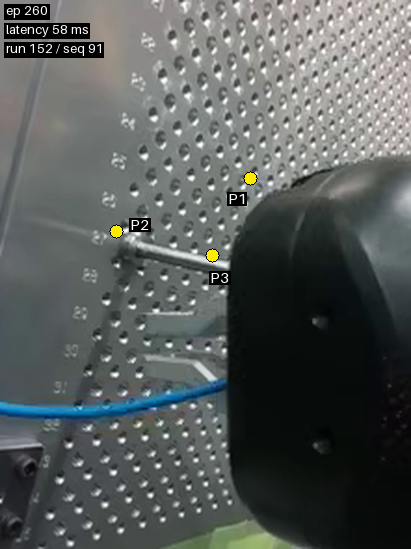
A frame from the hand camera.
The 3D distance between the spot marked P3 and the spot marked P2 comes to nine centimetres.
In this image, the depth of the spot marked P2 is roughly thirty centimetres.
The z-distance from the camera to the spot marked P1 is thirty-seven centimetres.
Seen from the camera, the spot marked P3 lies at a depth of thirty-six centimetres.
